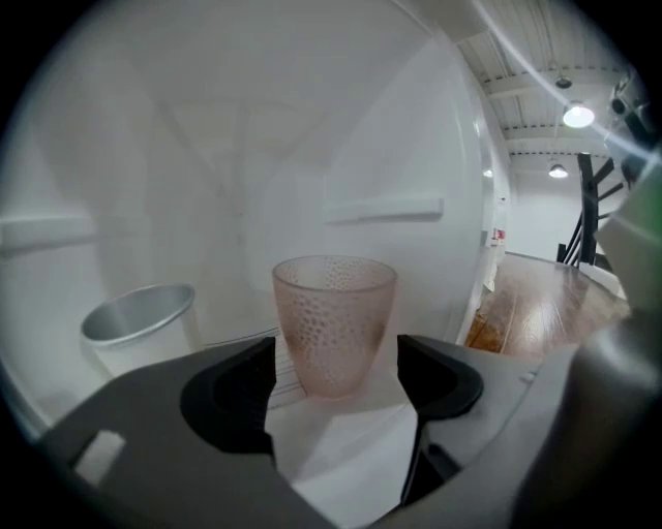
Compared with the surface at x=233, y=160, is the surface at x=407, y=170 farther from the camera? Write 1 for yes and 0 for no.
0
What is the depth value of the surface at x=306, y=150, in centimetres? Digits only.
16.8
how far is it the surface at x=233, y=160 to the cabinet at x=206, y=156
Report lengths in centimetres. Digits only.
3.0
